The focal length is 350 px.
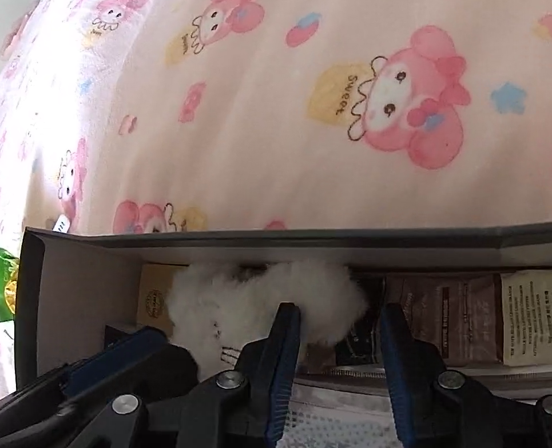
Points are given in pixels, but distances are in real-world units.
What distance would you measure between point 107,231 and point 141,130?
0.281 feet

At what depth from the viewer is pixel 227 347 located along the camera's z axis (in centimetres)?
12.7

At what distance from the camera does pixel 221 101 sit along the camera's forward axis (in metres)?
0.231

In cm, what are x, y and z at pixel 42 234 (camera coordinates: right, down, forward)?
(-12.4, 0.5, 15.5)

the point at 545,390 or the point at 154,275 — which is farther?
the point at 154,275

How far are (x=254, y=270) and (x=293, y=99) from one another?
11.8cm

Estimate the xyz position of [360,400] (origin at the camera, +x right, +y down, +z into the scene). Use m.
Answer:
(0.030, 0.069, 0.122)

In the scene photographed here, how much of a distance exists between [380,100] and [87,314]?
0.211 m

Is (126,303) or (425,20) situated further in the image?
(126,303)

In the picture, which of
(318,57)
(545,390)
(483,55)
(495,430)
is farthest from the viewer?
(318,57)

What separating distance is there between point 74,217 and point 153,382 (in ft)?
0.848

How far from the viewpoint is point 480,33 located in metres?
0.148

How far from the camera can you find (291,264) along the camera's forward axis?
0.387ft

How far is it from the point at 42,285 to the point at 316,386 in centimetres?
15.6

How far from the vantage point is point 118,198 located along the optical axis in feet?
0.878

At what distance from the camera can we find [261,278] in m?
0.124

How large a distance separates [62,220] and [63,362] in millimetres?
189

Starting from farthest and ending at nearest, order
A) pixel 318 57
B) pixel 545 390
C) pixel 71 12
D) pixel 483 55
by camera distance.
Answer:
pixel 71 12 → pixel 318 57 → pixel 483 55 → pixel 545 390

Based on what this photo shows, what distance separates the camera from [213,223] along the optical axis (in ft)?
0.696

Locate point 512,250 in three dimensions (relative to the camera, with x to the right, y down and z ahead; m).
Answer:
(0.056, 0.006, 0.070)

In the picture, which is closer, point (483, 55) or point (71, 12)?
point (483, 55)

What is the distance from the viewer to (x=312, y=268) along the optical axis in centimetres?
11.7

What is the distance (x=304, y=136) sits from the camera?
0.193 meters
